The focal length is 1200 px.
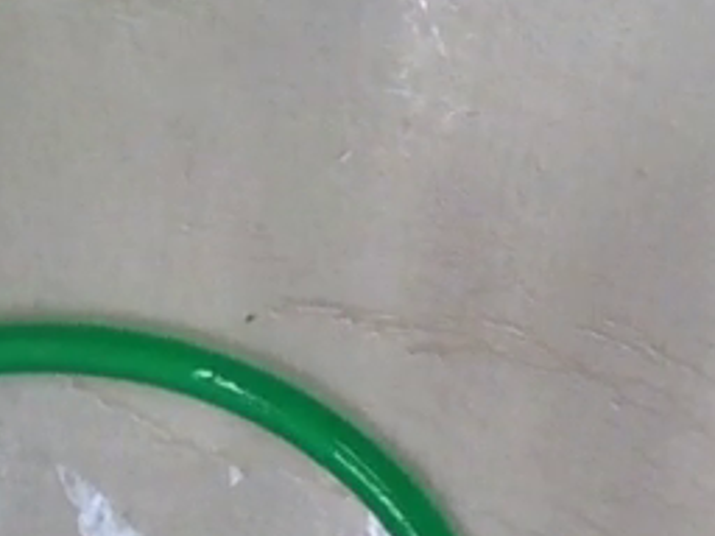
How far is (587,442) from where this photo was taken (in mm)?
276

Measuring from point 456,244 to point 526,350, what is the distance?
0.096 feet

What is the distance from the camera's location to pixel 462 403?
10.97 inches

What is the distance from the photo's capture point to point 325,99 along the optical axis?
0.277 m

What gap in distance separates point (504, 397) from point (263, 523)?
0.065 meters

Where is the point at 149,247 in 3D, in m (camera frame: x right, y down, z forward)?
(-0.046, -0.004, 0.284)

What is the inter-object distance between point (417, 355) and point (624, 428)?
0.051m

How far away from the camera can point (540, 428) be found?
10.91 inches

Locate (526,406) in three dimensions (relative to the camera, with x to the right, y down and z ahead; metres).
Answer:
(0.040, 0.032, 0.277)

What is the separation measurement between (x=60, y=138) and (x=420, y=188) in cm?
8.1

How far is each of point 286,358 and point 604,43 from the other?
3.98 inches

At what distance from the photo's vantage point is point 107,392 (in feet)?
0.943

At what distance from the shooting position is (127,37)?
281 mm

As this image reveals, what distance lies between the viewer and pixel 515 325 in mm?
276

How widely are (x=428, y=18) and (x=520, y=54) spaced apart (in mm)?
22

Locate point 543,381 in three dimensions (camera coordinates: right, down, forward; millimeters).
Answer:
(44, 26, 276)

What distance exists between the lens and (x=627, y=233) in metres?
0.272

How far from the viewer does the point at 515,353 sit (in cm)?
27.6
